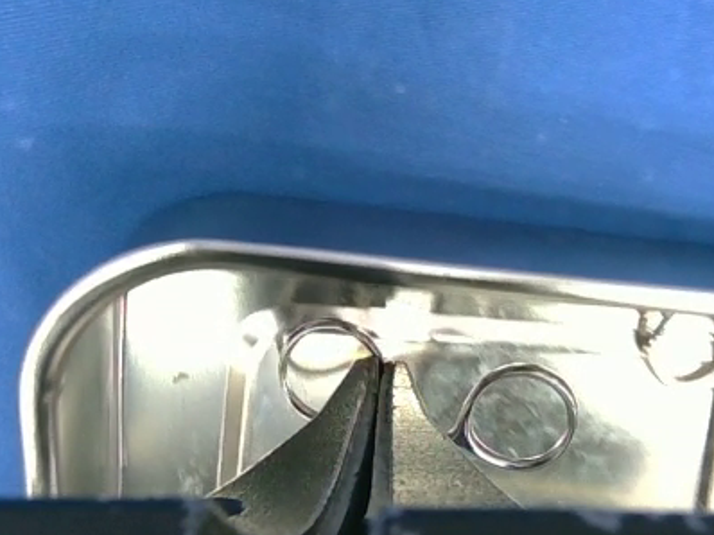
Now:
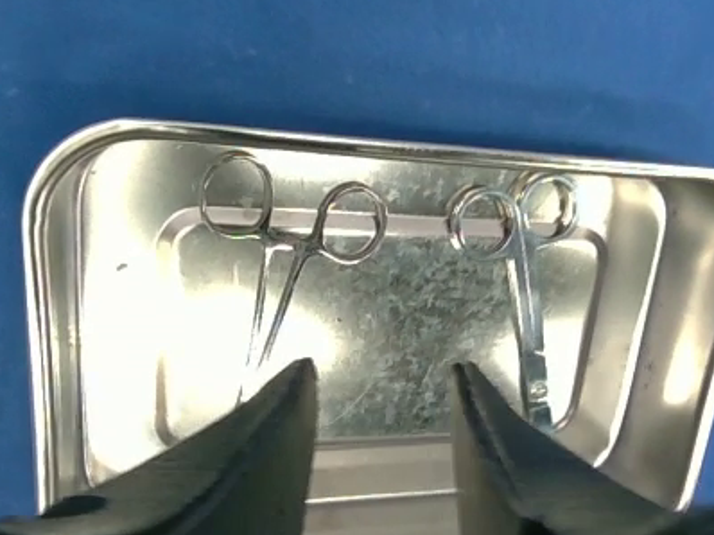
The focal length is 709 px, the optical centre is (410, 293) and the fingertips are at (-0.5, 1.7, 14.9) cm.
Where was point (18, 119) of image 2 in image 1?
[35, 184]
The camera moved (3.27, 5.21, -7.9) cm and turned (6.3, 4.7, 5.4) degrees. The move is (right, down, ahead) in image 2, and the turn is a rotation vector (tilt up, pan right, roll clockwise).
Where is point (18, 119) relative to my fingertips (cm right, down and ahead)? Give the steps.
In image 1: (35, 184)
Lens distortion: small
With the camera's turn undone = (35, 184) rotated by (-6.3, -4.7, -5.4) degrees = (-45, 299)
Disparity in y = 299 - 119 = 180 px
Pixels from centre = 299 - 293 = 6 px
Depth = (focal length * move down - pixels from centre * move ahead) / disparity = (709 * 5.21 - 6 * (-7.9)) / 180 = (3693.89 - (-47.4)) / 180 = 3741.29 / 180 = 20.8 cm
Right of the camera ~ -11.7 cm
Down from the camera ~ -5.2 cm
From the fingertips = (right, down, depth) - fingertips = (-11.7, -5.2, 20.8) - (-0.5, 1.7, 14.9) = (-11.2, -6.9, 5.9) cm
If I closed now, would that point be between the fingertips? no
